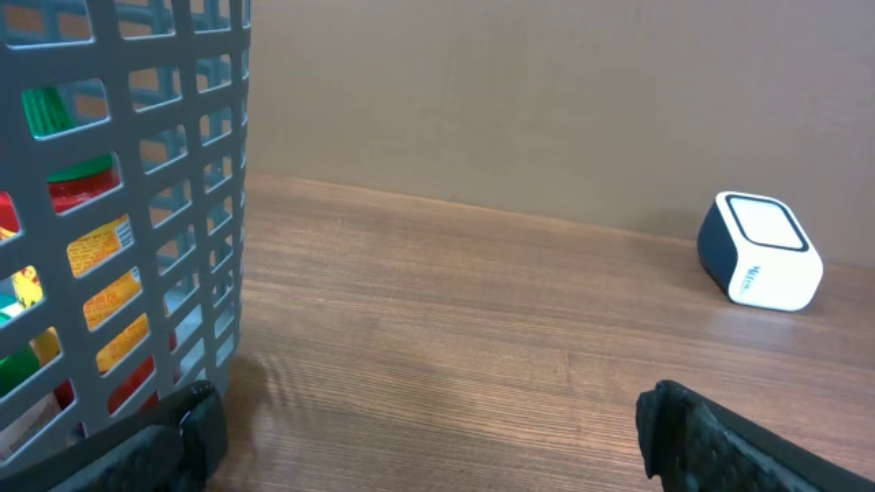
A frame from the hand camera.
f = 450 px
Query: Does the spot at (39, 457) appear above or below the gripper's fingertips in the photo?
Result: Below.
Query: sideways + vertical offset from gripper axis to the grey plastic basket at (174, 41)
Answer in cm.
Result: 9 cm left and 7 cm up.
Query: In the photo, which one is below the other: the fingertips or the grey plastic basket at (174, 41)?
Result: The fingertips.
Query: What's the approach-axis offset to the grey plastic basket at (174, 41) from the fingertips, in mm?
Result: 104 mm.
